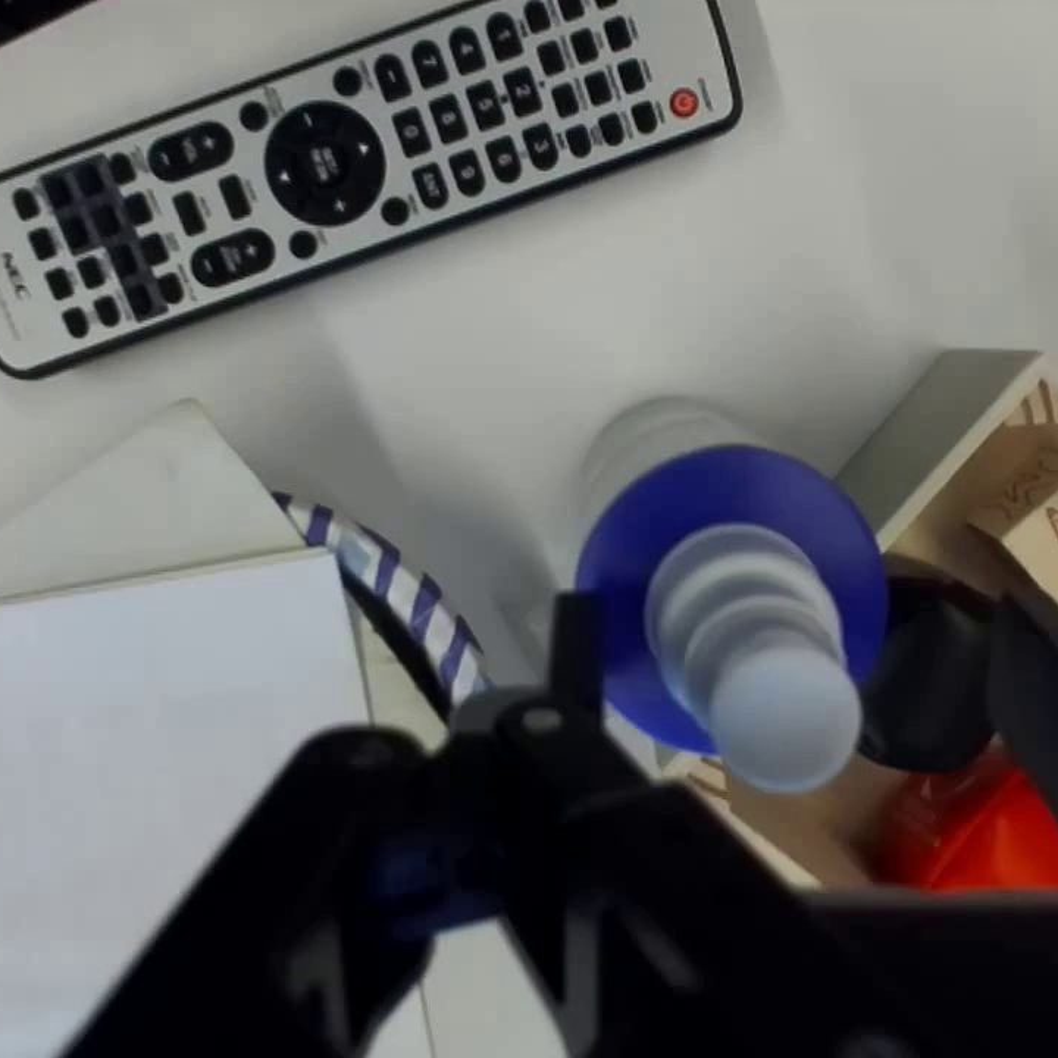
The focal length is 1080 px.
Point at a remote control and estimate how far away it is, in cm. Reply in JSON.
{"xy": [509, 97], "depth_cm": 27.3}
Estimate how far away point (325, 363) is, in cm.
29.8
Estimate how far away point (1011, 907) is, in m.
0.095
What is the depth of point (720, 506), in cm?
18.3
